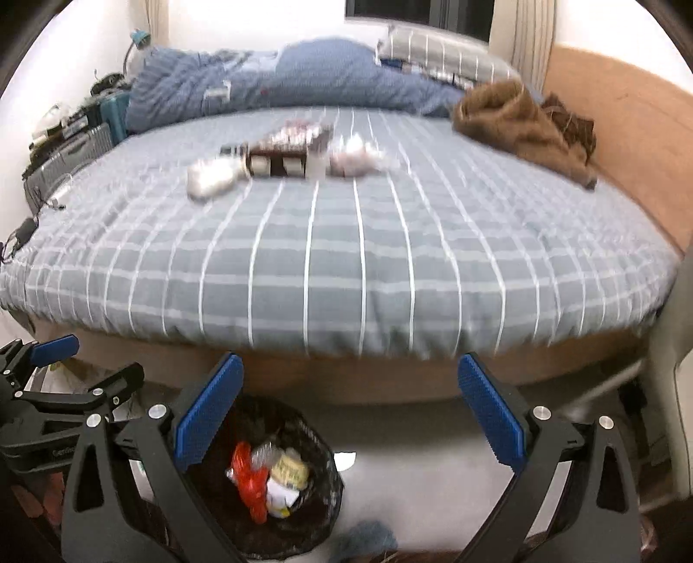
**Question:** Next, the distance between the spot at pixel column 452, row 160 and the spot at pixel column 399, row 169.
[1] 1.6 inches
[2] 11.2 inches
[3] 3.0 inches
[4] 5.8 inches
**Answer:** [4] 5.8 inches

**Question:** Can you tell how far the spot at pixel column 399, row 169 is from the camera?
[1] 8.1 inches
[2] 15.5 inches
**Answer:** [2] 15.5 inches

**Question:** Relative to the spot at pixel column 388, row 160, how far back does the spot at pixel column 511, row 147 sit?
[1] 11.5 inches
[2] 7.9 inches
**Answer:** [2] 7.9 inches

